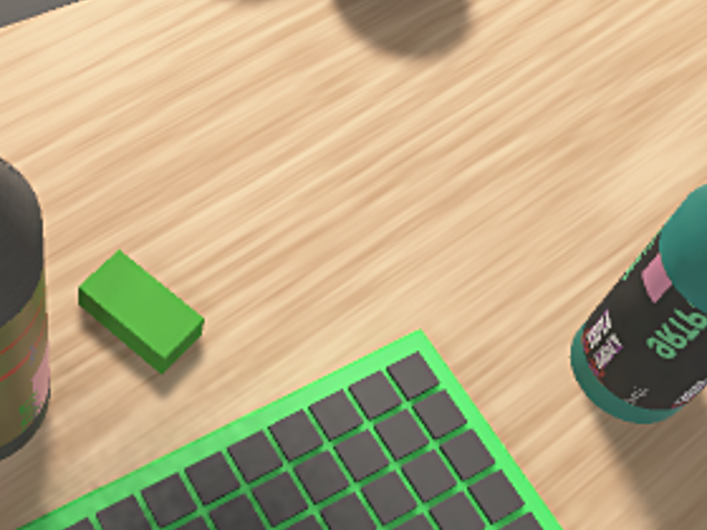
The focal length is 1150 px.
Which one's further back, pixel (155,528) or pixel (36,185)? pixel (36,185)
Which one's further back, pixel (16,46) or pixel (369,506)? pixel (16,46)
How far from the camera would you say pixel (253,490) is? 44.3 centimetres
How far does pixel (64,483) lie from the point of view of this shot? 44.5 centimetres
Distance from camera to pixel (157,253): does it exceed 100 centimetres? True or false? false
